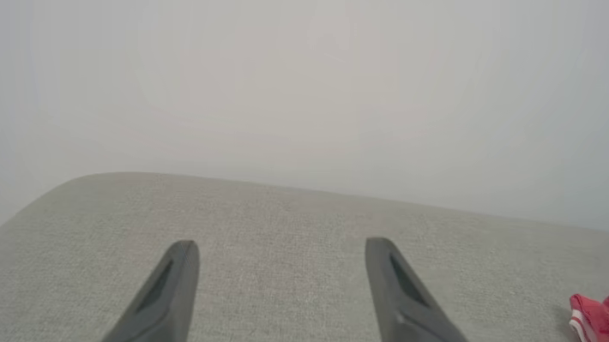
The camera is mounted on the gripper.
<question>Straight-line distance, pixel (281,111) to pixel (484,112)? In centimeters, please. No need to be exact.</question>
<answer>Around 29 cm, point to point.</answer>
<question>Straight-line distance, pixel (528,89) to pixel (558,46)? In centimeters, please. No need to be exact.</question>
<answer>Around 7 cm, point to point.</answer>
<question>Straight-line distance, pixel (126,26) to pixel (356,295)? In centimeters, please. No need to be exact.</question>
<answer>Around 49 cm, point to point.</answer>
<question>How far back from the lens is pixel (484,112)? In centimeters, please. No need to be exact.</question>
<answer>63 cm or so.</answer>
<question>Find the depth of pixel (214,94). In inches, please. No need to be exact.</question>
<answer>It's roughly 24 in from the lens.</answer>
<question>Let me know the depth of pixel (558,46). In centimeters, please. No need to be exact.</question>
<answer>Pixel (558,46) sits about 59 cm away.</answer>
